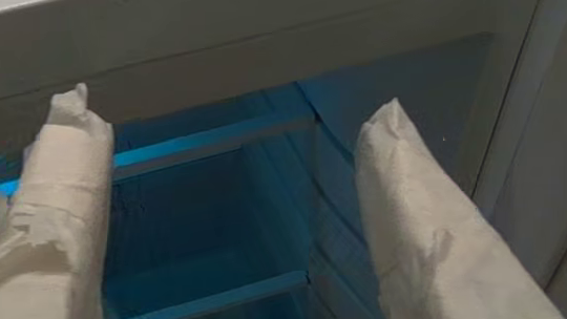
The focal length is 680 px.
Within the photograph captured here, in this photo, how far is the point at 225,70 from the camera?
16.0 centimetres

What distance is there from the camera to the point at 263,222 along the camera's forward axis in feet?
1.438

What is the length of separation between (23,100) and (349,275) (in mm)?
219

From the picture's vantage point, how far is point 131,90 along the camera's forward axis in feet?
0.503

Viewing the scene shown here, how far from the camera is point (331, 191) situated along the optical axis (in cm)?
32.0

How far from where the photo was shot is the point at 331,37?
6.56 inches

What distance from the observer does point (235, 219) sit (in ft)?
1.621

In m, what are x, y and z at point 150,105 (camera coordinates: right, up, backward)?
(-0.032, 0.013, -0.159)

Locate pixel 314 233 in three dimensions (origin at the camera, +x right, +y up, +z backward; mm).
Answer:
(14, -38, -358)

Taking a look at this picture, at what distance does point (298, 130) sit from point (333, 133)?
0.028 metres

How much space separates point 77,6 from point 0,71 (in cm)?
2.1

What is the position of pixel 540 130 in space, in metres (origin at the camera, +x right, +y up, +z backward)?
(0.061, 0.007, -0.178)

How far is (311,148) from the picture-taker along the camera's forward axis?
0.328 m

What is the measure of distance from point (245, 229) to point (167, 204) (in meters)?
0.058

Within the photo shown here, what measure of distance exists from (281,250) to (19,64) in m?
0.295

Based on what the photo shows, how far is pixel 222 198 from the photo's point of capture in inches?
19.36

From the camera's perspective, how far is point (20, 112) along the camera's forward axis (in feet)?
0.480
